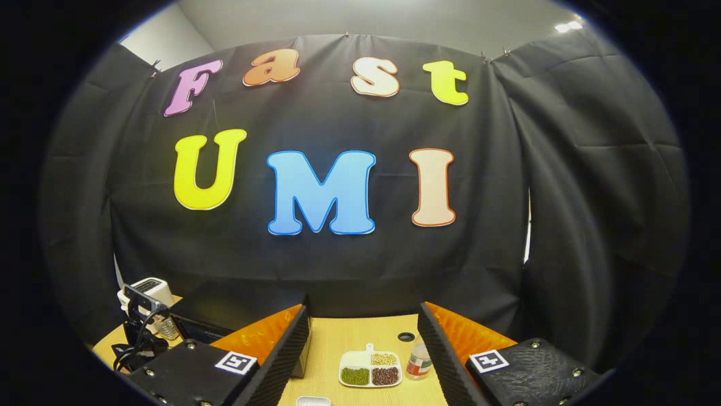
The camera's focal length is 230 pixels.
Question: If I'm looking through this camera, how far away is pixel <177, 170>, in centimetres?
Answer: 59.7 centimetres

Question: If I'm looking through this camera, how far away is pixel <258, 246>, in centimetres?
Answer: 64.8 centimetres

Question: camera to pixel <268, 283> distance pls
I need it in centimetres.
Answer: 64.4 centimetres

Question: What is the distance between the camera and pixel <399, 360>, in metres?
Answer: 0.418 metres

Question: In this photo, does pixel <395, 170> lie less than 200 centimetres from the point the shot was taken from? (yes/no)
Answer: yes

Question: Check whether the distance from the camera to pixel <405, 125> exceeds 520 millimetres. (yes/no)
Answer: yes

